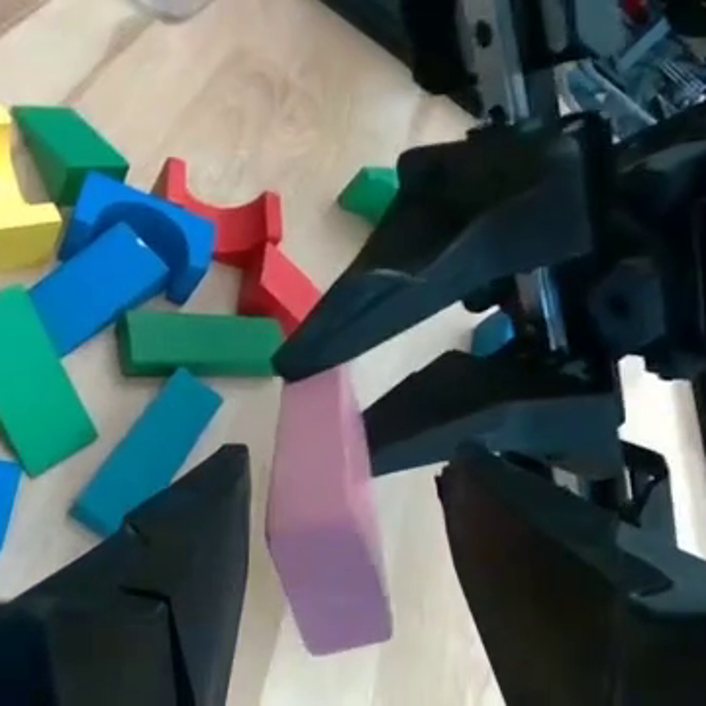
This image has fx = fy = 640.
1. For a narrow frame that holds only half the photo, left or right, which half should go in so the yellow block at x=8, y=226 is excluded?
Right.
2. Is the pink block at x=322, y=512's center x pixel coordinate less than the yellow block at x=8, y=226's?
No.
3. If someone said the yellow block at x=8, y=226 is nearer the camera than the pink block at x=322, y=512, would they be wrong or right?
Wrong.
